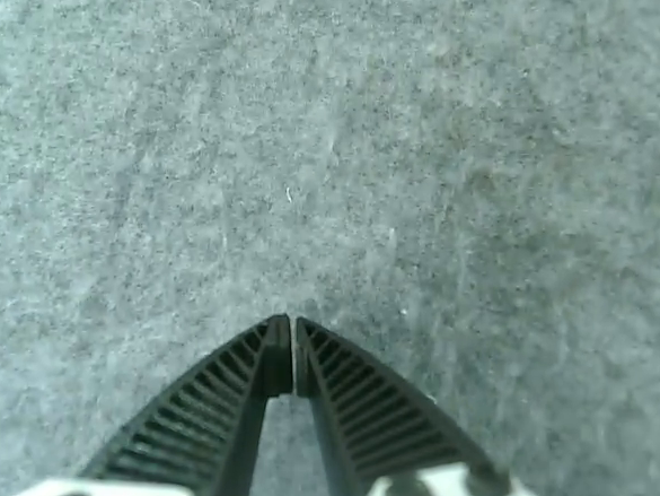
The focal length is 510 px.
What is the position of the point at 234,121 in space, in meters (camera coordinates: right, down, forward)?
(-0.033, -0.044, 0.174)

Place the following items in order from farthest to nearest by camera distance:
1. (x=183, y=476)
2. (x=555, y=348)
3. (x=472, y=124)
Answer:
(x=472, y=124)
(x=555, y=348)
(x=183, y=476)

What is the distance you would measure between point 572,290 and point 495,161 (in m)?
0.05

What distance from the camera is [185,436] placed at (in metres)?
0.09

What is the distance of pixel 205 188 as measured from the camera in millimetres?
167

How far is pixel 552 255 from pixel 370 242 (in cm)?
5.8

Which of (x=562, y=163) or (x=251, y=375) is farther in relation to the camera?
(x=562, y=163)

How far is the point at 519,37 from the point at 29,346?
0.19 metres

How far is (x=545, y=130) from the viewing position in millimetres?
177

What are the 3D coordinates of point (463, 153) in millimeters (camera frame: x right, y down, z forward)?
(45, -32, 174)

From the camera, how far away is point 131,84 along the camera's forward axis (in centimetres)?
17.7

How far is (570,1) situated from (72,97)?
184mm

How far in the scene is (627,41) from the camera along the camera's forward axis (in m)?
0.19

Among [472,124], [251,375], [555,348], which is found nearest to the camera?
[251,375]

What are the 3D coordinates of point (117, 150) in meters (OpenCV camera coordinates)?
(-0.071, -0.033, 0.170)

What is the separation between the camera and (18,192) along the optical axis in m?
0.17

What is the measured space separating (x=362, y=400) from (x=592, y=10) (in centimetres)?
17.6

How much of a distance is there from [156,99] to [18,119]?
4.7cm

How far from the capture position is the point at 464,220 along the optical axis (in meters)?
0.17

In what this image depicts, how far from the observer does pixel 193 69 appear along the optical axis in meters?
0.18

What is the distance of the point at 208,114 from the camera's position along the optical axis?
175 millimetres

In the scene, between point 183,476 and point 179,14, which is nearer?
point 183,476

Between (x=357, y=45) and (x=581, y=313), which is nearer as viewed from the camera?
(x=581, y=313)
